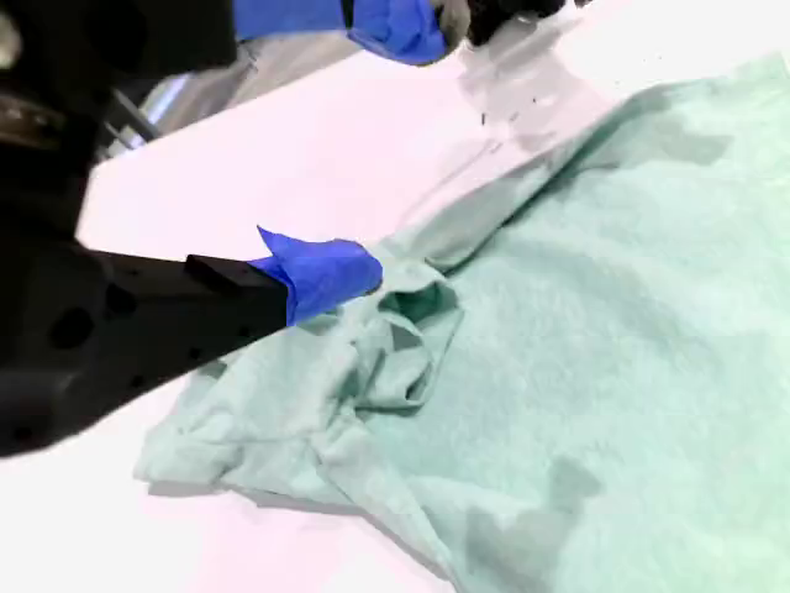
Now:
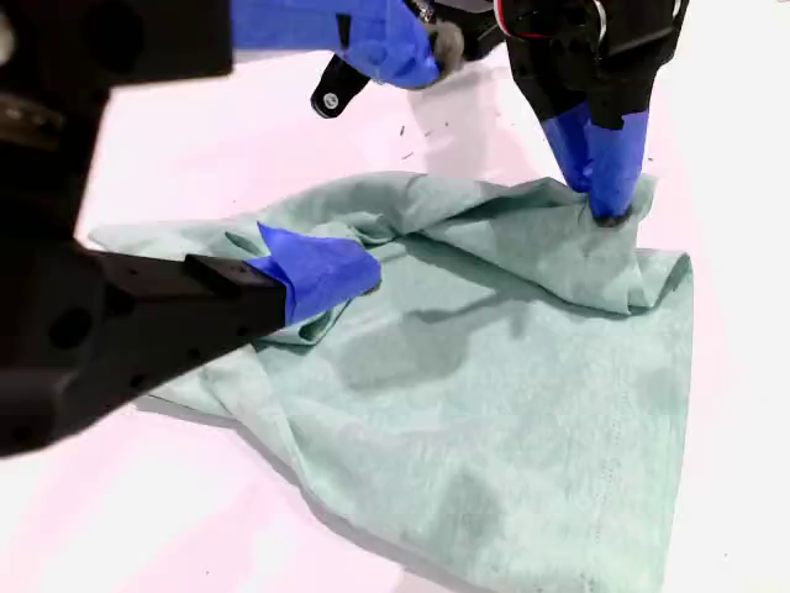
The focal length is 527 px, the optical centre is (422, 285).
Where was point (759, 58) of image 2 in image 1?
out of view
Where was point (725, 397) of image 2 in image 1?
out of view
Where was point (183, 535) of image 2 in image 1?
out of view
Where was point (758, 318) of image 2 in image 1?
out of view
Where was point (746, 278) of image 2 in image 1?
out of view
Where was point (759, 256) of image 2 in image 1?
out of view
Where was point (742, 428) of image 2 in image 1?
out of view
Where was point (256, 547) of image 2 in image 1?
out of view
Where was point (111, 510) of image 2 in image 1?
out of view
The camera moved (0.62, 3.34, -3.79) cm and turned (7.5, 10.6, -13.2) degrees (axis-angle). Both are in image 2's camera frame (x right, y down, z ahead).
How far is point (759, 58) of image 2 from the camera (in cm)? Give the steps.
Same point in image 1: out of view, so can't triangulate
Depth ~ 28.7 cm
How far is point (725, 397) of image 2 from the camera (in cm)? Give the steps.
Same point in image 1: out of view, so can't triangulate
Depth ~ 16.7 cm
